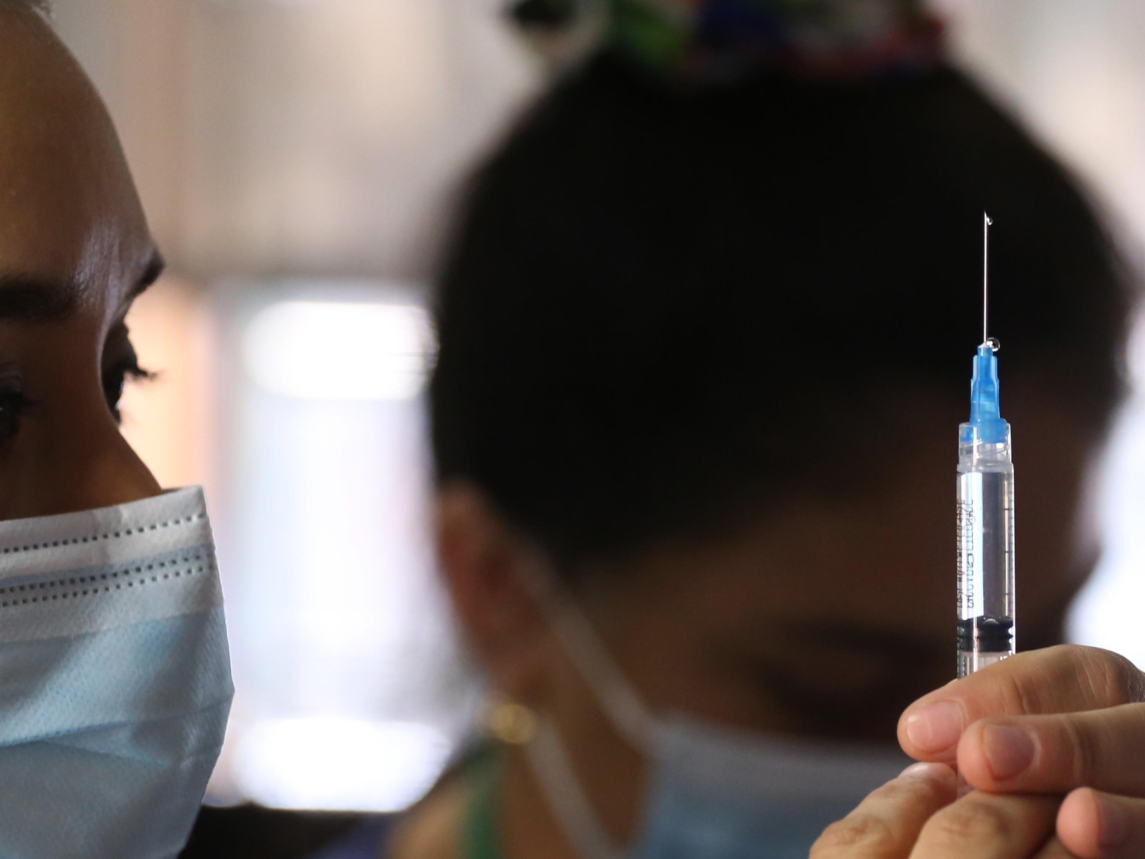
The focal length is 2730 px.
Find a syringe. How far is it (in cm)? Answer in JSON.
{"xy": [984, 517], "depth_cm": 51.2}
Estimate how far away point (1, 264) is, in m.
0.544
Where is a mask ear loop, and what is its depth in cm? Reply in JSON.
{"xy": [594, 660], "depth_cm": 85.1}
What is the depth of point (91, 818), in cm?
57.0
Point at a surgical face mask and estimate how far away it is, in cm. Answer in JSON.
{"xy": [703, 810], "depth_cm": 78.7}
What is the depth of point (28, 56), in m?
0.559
